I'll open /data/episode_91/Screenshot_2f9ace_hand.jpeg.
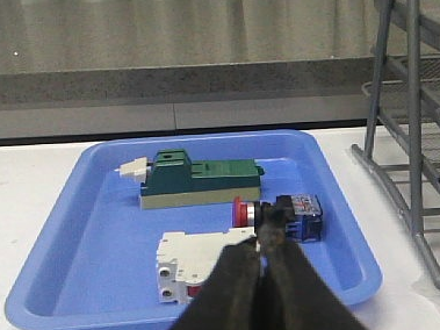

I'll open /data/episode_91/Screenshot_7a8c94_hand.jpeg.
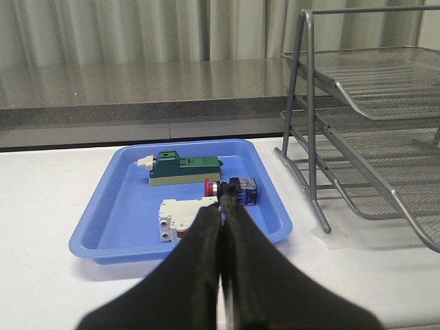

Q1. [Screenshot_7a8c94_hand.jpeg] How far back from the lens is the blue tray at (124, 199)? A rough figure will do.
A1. 53cm.

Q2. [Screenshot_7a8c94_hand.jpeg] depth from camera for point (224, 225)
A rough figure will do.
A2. 11cm.

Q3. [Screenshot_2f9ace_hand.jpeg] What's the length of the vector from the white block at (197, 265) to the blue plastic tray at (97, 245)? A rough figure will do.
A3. 14cm.

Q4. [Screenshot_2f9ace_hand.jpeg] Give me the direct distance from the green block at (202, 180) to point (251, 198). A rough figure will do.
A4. 5cm.

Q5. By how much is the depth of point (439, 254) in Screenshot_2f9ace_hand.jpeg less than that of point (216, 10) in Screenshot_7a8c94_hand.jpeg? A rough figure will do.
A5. 77cm.

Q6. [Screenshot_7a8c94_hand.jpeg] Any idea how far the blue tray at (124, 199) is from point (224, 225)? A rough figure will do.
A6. 45cm.

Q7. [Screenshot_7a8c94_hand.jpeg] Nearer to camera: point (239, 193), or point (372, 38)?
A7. Point (239, 193).

